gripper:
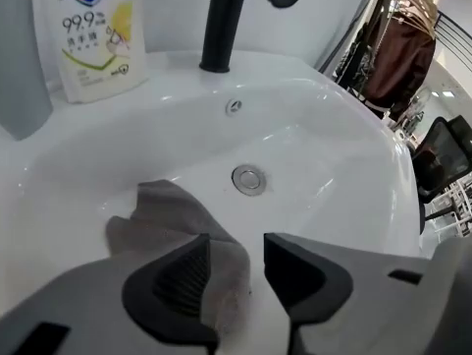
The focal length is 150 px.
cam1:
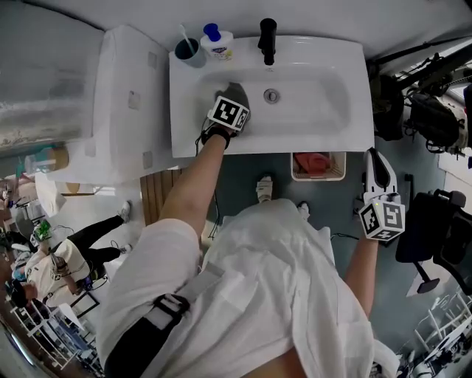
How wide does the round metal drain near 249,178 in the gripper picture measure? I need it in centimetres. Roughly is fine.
6

